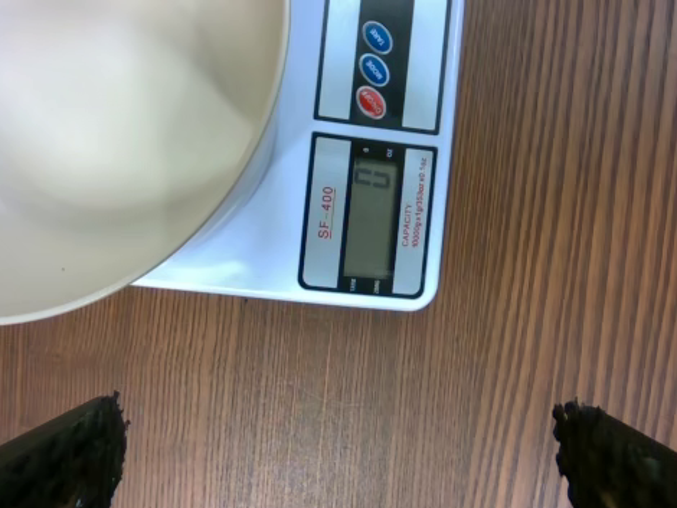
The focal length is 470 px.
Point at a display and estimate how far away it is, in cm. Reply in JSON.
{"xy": [369, 243], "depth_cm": 20.4}
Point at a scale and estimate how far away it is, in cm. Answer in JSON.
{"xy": [330, 239], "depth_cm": 20.2}
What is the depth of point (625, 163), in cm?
22.2
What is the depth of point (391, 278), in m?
0.21
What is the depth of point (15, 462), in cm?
6.6
